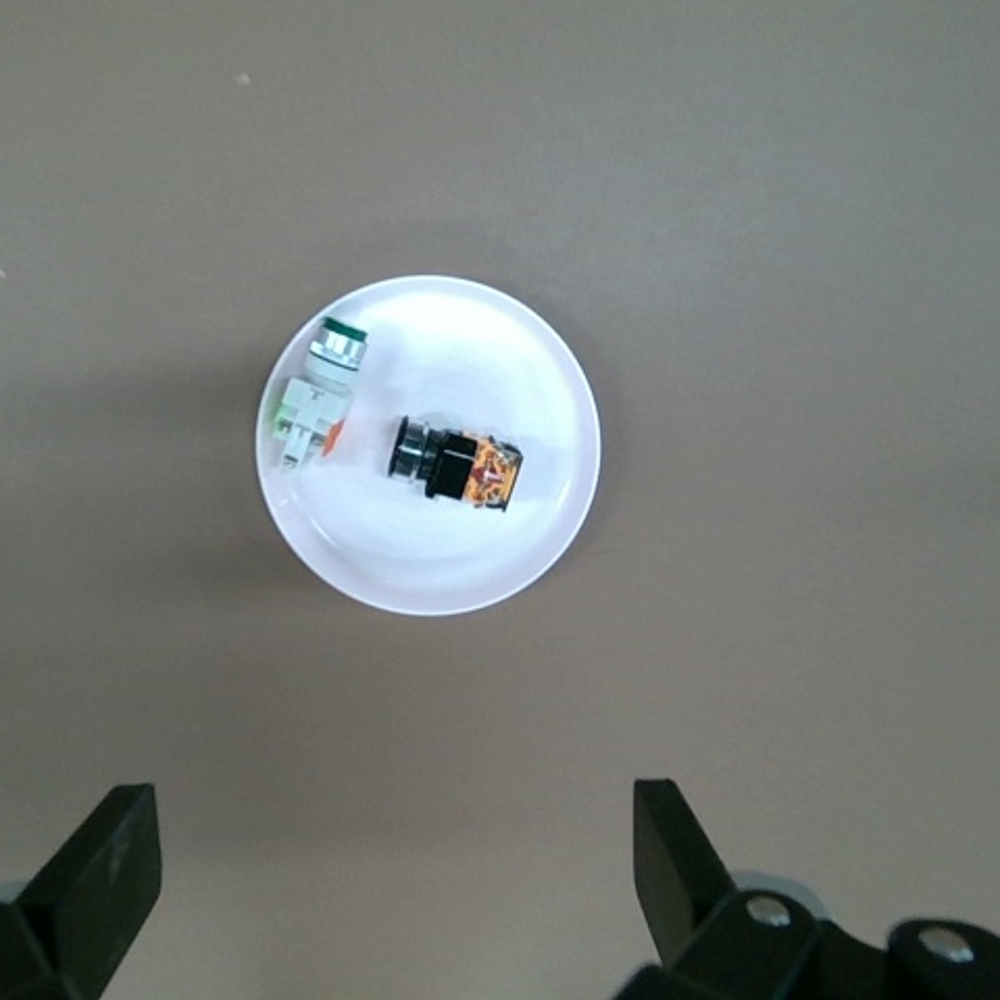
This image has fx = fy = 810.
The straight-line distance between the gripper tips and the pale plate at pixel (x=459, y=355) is 30.8 centimeters.
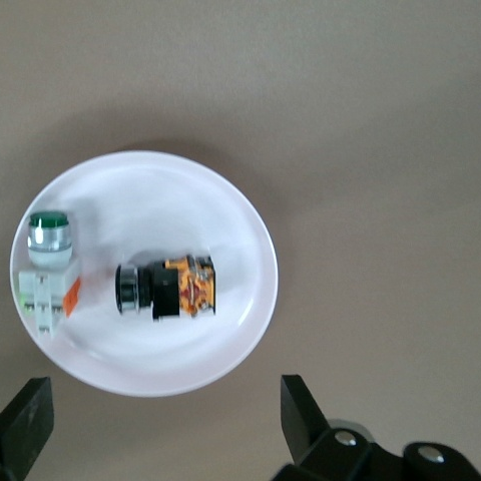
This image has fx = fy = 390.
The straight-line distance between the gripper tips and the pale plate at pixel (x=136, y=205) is 13.9 centimeters.
